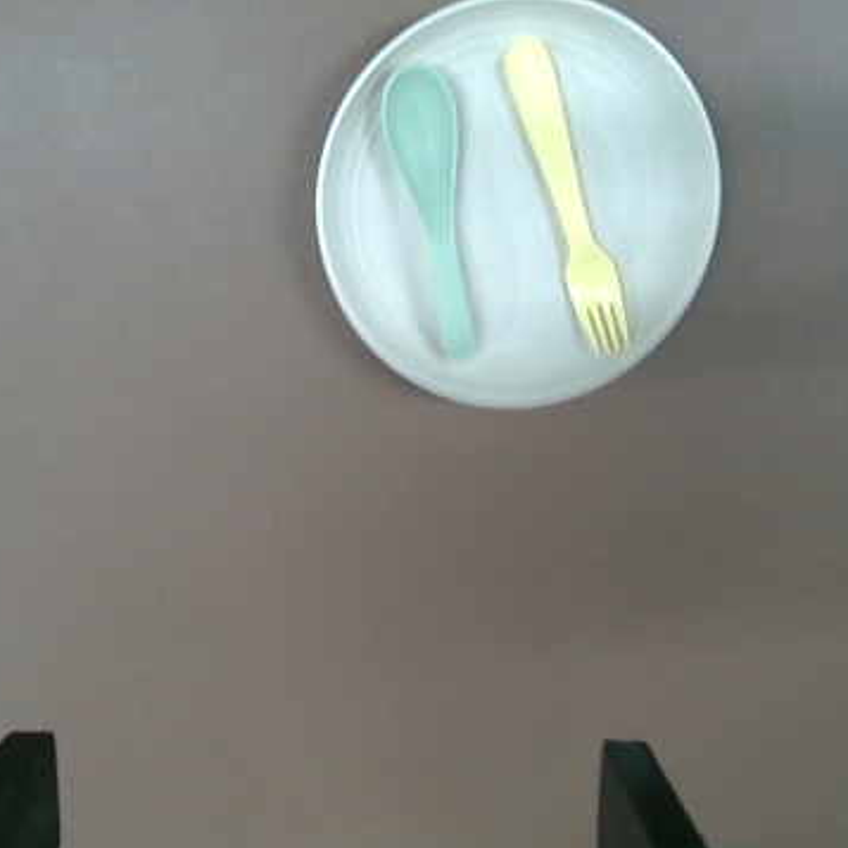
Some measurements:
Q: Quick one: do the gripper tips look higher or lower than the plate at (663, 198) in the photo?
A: Lower.
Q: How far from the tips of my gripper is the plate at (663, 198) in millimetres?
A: 393 mm.
